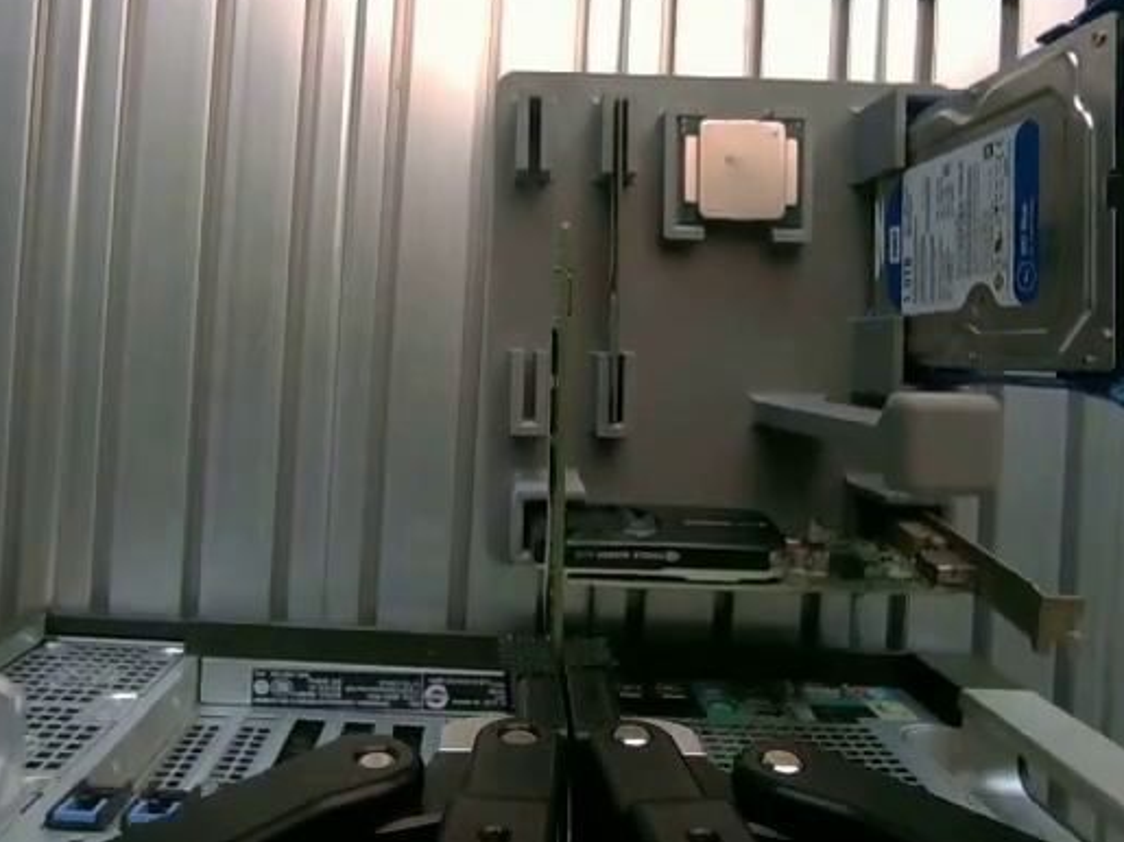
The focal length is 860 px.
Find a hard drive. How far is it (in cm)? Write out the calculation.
Position in the image: (1026, 219)
Edge pixels: (1032, 55), (1032, 371)
Size in pixels = 371 - 55 = 316 px
Actual size ≈ 10.0 cm
Depth = focal length × actual size / size in pixels = 860 × 10.0 / 316 = 27.2 cm
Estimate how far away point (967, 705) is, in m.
0.33
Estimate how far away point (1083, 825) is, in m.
0.27
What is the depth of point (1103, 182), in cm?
23.8
